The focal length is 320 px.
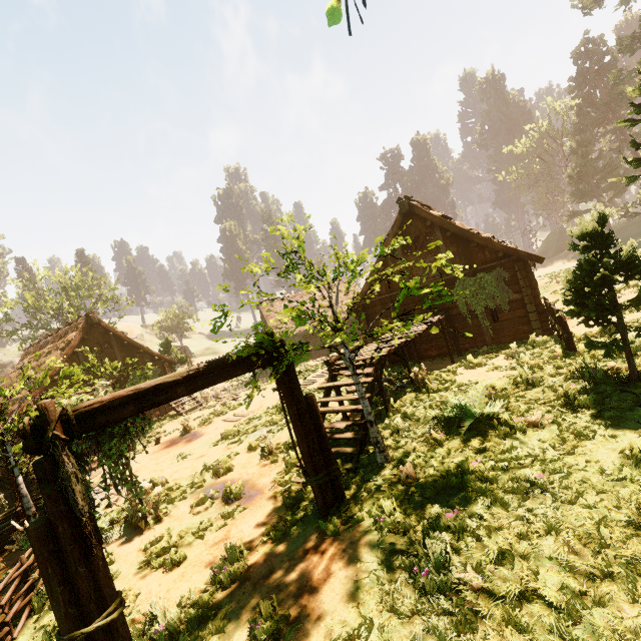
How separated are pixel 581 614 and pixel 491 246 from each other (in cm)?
1339

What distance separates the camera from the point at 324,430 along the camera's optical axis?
6199 millimetres

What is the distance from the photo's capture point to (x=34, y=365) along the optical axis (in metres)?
21.2

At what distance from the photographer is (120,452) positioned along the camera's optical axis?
471 cm

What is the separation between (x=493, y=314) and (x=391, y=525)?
12323mm

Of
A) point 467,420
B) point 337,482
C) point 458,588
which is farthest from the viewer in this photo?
point 467,420

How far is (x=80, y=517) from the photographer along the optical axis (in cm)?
414

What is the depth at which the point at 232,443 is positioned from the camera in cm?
1205

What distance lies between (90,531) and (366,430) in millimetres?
5446

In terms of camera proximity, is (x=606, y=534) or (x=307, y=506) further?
(x=307, y=506)

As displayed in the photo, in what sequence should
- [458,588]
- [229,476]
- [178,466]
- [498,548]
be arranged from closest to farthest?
[458,588] < [498,548] < [229,476] < [178,466]

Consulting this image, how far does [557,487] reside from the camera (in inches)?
182

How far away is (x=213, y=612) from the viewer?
15.3 feet

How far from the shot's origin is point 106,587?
4.21 meters

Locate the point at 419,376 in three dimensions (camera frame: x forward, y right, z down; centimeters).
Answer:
(1045, 322, 181)

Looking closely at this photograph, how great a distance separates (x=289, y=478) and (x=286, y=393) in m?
3.31

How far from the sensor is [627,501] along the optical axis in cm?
411

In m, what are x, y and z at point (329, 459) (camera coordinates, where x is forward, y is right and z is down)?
(6.16, 0.16, 2.67)

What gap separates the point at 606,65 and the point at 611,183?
49.8 feet

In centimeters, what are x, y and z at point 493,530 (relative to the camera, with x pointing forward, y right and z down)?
(432, 233, 283)

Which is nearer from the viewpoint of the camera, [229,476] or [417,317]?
[417,317]

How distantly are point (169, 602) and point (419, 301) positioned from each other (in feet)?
47.2
